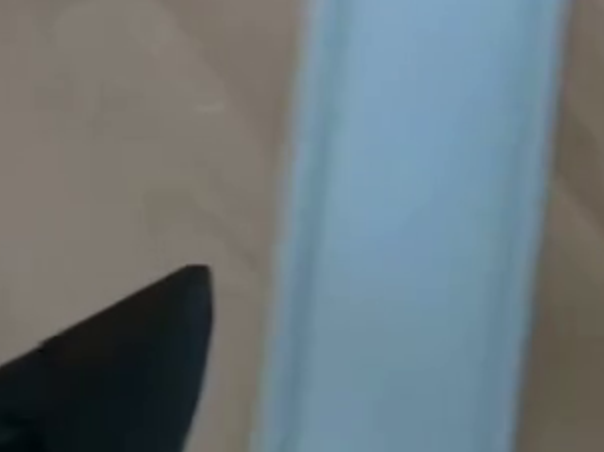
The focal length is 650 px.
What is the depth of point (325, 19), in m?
0.15
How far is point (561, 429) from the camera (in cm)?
12.8
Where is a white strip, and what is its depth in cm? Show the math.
Position in the image: (439, 1)
Edges: (293, 168), (543, 199)
Span in pixels = √((543 - 293)² + (199 - 168)²) = 252 px
True span ≈ 5.5 cm
Distance from the camera = focal length · true span / span in pixels = 650 · 5.5 / 252 = 14.2 cm
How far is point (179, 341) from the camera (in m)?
0.09
